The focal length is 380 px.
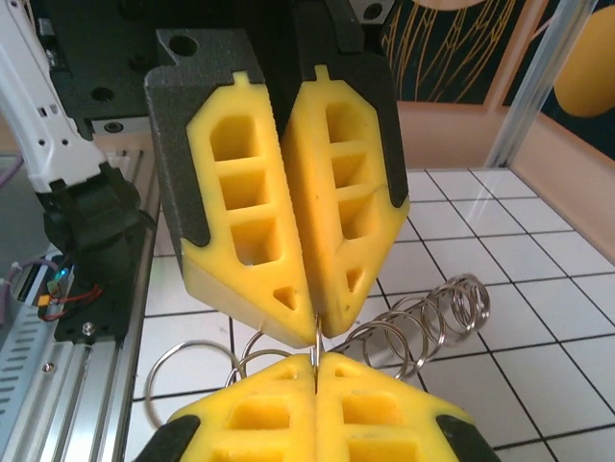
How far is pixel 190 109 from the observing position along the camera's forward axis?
8.1 cm

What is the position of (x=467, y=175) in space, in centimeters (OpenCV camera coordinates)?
(32.6, -12.1, 77.0)

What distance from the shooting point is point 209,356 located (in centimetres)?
41.0

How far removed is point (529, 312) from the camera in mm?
506

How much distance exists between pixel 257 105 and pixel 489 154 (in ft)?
2.970

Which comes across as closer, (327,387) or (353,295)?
(327,387)

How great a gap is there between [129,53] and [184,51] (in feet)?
0.054

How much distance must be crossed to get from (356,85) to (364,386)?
0.071m

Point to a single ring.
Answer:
[187, 373]

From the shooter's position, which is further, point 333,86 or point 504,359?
point 504,359

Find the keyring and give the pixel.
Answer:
(319, 344)

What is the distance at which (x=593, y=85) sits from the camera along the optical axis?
26.06 inches

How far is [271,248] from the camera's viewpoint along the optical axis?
0.093 metres

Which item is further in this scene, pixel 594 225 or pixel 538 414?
pixel 594 225

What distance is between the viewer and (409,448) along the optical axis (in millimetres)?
58

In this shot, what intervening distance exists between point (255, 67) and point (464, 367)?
0.439 meters

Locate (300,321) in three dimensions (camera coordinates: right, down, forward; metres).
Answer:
(-0.002, 0.020, 0.088)

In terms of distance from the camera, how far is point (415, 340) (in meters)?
0.454

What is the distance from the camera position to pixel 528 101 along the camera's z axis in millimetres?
773
